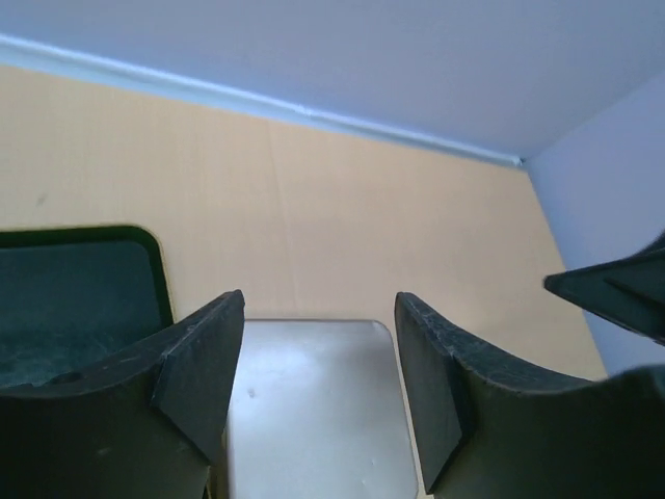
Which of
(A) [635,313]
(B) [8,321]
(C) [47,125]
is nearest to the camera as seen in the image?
(A) [635,313]

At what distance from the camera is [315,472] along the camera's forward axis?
1.141 feet

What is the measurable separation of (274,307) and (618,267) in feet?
1.078

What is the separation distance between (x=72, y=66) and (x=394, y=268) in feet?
1.531

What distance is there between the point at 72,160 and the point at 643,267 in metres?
0.514

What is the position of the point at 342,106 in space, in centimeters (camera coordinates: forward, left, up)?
(63.2, -1.1, 23.1)

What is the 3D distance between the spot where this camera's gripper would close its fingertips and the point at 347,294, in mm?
375

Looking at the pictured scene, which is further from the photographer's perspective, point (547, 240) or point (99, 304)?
point (547, 240)

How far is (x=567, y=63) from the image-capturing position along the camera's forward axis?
24.78 inches

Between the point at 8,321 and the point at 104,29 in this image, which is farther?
the point at 104,29

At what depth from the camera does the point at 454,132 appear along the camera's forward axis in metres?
0.756

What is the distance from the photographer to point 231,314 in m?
0.136

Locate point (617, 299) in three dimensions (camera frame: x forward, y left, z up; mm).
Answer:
(272, -191, -30)

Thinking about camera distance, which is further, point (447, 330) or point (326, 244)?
point (326, 244)

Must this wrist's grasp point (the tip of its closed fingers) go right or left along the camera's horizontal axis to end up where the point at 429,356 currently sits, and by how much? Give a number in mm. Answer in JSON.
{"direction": "right", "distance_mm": 29}

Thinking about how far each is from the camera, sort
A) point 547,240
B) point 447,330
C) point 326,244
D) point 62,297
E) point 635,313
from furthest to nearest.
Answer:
point 547,240
point 326,244
point 62,297
point 635,313
point 447,330

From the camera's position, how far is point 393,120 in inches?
27.09

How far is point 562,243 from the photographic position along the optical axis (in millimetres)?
831

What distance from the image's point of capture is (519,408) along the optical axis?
52 mm

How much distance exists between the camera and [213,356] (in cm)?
11.6

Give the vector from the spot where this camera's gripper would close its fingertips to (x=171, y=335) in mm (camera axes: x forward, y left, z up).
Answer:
(-48, 35, -4)

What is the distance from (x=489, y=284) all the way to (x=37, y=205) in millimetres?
621

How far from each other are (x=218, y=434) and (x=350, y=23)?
500 millimetres

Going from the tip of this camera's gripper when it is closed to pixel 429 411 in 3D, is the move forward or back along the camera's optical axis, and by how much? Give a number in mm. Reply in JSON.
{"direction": "back", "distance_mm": 48}

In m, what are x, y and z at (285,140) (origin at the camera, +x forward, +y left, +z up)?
(0.575, 0.071, 0.162)

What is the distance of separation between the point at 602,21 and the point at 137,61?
2.029 ft

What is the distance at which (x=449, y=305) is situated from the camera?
606 millimetres
